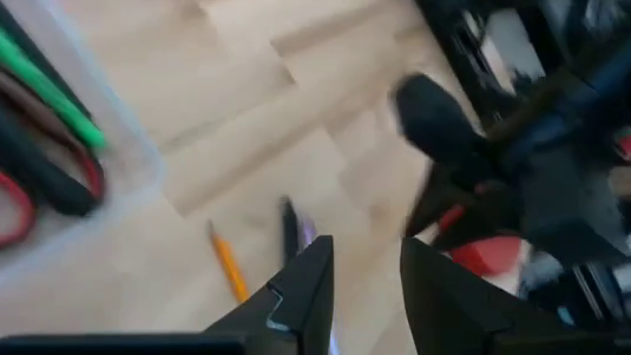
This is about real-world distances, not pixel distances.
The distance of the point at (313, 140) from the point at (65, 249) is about 8.0 inches.
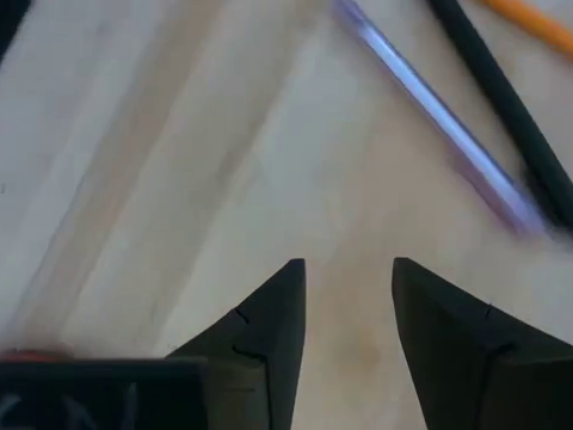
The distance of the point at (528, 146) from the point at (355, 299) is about 3.8 inches.
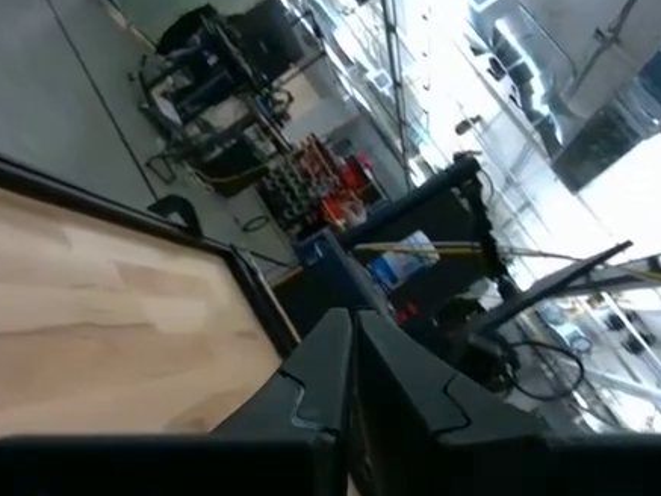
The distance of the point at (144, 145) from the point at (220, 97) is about 30.1 inches.
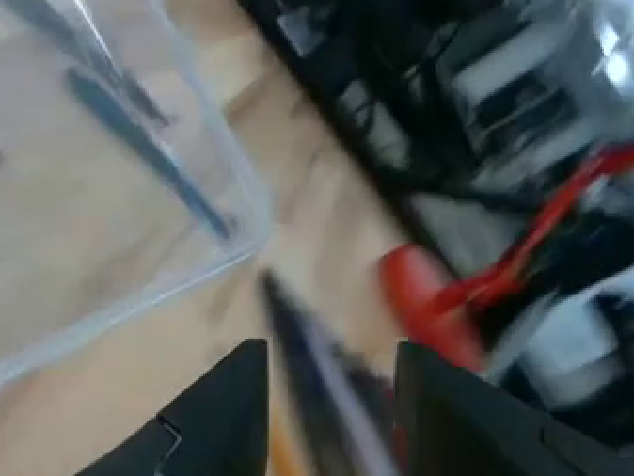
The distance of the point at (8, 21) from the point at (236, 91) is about 8.9 inches.
